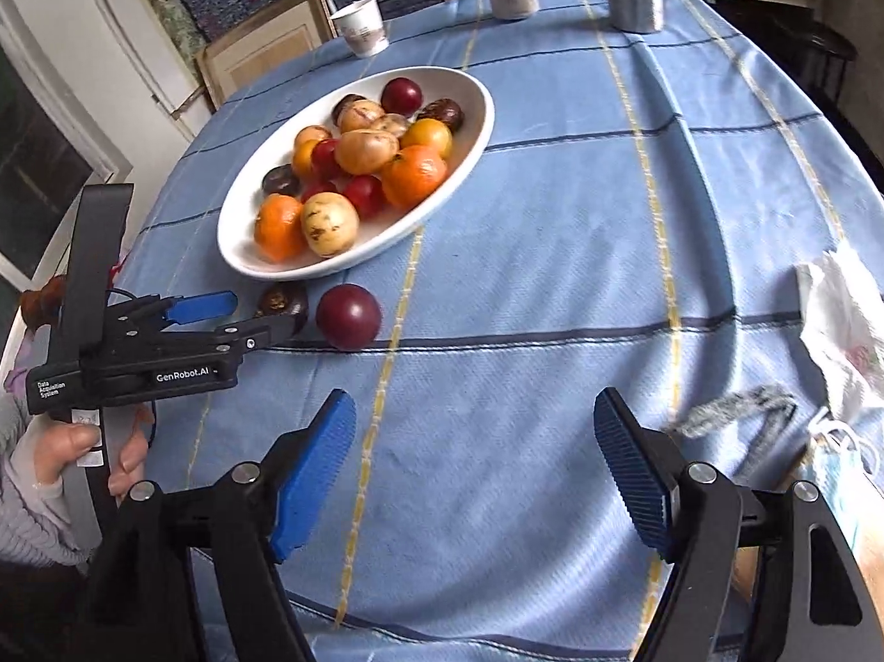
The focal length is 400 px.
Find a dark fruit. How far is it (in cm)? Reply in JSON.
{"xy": [347, 315], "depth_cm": 21.0}
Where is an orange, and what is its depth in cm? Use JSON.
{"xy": [415, 172], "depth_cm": 23.5}
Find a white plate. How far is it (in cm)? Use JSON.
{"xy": [440, 82], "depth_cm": 32.9}
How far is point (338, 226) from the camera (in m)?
0.23
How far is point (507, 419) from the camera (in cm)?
18.7
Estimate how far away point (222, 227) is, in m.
0.29
